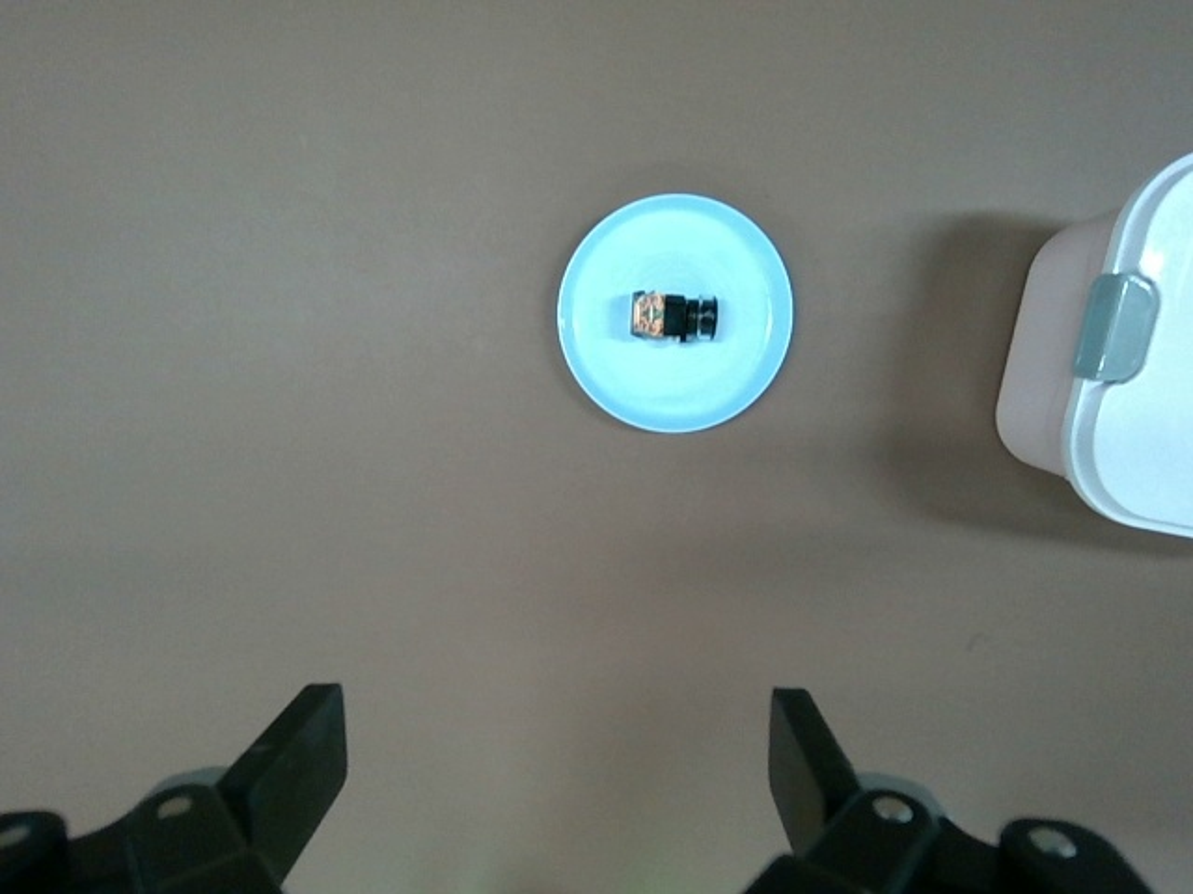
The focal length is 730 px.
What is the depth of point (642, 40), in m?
0.56
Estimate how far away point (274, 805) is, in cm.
12.0
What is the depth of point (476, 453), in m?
0.60
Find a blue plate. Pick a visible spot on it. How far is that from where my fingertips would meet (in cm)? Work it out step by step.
Where the fingertips would meet: pixel (557, 727), depth ≈ 16.4 cm
Blue plate: pixel (694, 246), depth ≈ 57.4 cm
Forward = object depth − fingertip depth = 57.4 − 16.4 = 41.0 cm
Right of the fingertips ≈ 8.3 cm
Down from the fingertips ≈ -22.8 cm
Distance = √(forward² + right² + down²) = √(41.0² + 8.3² + (-22.8)²) = 47.6 cm
